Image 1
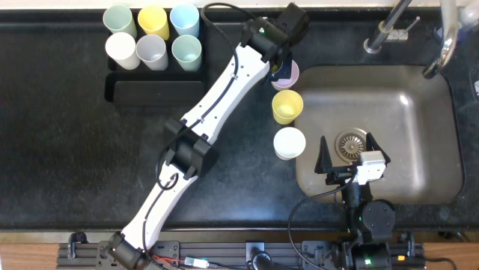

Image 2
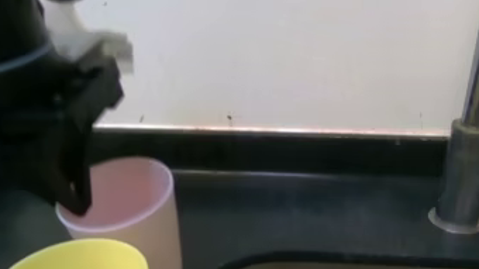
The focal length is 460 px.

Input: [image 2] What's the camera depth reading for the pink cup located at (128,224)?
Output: 284 millimetres.
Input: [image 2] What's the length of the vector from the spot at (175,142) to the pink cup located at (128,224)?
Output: 225 millimetres.
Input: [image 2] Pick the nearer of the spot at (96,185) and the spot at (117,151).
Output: The spot at (96,185).
